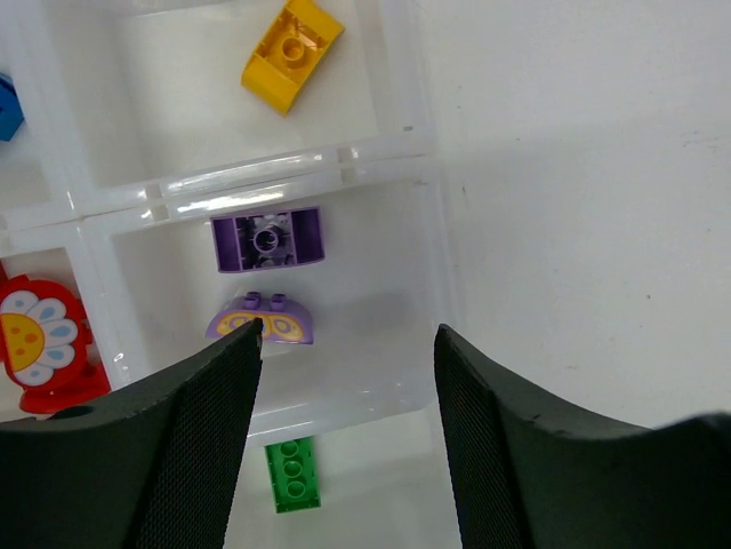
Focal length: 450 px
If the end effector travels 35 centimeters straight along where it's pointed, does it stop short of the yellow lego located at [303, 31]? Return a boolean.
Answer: false
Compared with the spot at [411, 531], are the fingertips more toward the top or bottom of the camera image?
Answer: top
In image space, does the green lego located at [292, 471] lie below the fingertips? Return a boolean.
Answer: true
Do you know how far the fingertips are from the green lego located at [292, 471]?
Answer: 8.0 inches
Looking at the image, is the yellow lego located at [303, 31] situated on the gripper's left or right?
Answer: left
